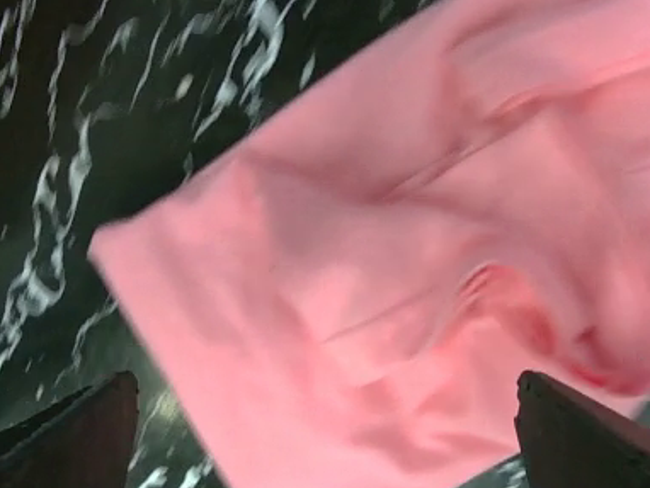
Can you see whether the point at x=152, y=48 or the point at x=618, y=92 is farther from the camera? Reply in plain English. I'd go with the point at x=152, y=48.
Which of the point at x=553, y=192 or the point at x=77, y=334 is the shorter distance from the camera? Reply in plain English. That would be the point at x=553, y=192.
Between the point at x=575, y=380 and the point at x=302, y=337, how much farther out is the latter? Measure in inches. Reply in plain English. The point at x=302, y=337 is 2.1 in farther back.
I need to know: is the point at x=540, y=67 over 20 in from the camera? no
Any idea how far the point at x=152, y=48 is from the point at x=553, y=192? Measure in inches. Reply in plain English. Straight line: 7.5 in.
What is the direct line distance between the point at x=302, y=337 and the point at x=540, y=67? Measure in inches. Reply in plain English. I get 5.9 in.
